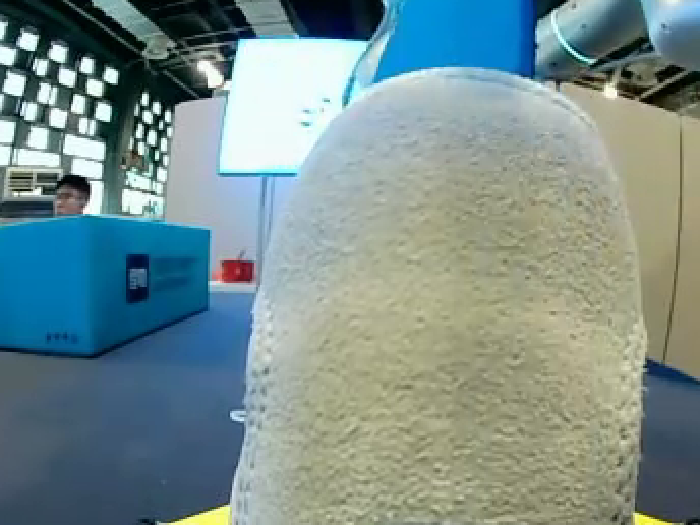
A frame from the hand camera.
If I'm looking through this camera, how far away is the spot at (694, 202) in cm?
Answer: 190.8
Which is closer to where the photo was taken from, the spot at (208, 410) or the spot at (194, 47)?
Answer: spot at (208, 410)
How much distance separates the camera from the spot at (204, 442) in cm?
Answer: 21.7
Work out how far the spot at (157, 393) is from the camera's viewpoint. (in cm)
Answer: 29.2
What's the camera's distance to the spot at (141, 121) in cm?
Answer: 587.2
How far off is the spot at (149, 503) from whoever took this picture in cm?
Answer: 15.0
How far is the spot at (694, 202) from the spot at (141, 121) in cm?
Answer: 679.8
